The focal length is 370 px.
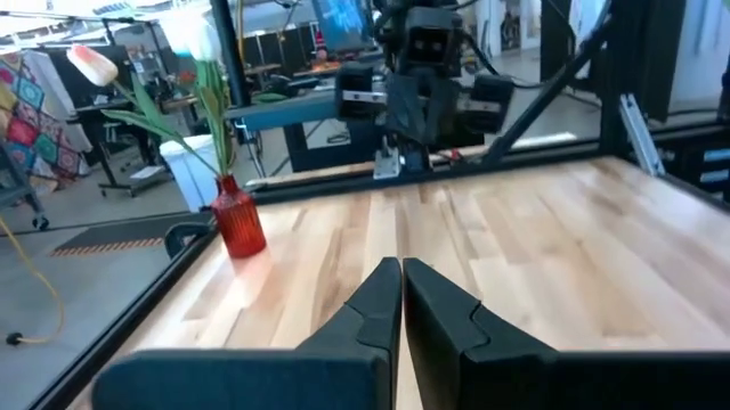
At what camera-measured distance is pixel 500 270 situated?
0.426 metres

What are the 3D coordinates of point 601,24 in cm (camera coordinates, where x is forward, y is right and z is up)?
(58.8, 37.6, 29.7)

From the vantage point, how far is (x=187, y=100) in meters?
4.750

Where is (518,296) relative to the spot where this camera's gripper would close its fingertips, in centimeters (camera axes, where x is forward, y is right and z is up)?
(27.1, 14.5, -7.2)

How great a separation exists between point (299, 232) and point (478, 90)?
355mm

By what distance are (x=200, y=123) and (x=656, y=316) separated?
507.0 centimetres

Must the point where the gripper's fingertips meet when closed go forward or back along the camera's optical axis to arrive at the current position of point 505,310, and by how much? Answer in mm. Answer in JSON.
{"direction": "forward", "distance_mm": 255}

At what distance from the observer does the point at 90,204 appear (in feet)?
13.096

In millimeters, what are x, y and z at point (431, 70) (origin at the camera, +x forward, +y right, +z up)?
(383, 66, 144)

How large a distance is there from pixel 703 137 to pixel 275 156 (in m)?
3.311

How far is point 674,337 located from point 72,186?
618.4 centimetres

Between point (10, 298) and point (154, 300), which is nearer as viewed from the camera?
point (154, 300)

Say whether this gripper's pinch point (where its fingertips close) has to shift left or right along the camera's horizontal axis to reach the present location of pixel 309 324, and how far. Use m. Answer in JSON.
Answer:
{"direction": "left", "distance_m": 0.073}

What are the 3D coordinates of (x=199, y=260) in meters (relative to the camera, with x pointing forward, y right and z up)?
(0.570, -0.263, -0.080)

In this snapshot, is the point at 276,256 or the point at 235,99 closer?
the point at 276,256

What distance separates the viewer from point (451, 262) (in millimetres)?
457

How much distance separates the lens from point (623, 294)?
0.357 metres

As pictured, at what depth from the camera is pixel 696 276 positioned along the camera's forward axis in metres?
0.363

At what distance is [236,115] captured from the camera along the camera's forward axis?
1.060 meters

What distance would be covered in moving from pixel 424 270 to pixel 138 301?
490 mm

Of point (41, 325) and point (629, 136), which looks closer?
point (629, 136)

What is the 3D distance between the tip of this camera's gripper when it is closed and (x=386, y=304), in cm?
3.6

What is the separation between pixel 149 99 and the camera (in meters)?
0.457

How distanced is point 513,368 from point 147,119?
0.527 meters

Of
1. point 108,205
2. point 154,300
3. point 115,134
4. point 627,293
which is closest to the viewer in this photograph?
point 627,293

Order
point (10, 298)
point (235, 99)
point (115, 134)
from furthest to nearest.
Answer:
point (115, 134) → point (10, 298) → point (235, 99)

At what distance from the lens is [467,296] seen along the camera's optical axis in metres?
0.079
